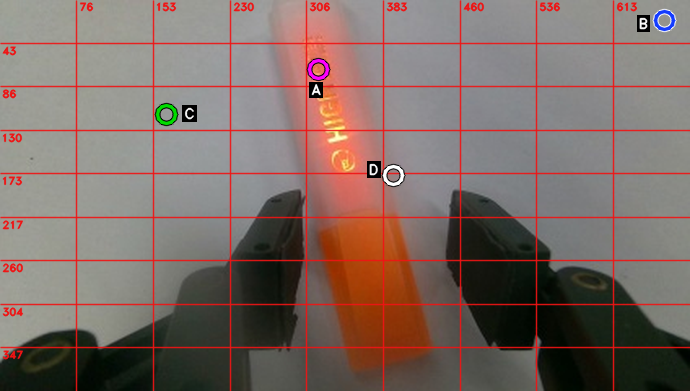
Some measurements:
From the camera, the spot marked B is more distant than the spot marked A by 2.1 cm.
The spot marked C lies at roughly 12.3 cm from the camera.
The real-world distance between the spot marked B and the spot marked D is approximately 12.1 cm.
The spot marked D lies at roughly 12.0 cm from the camera.
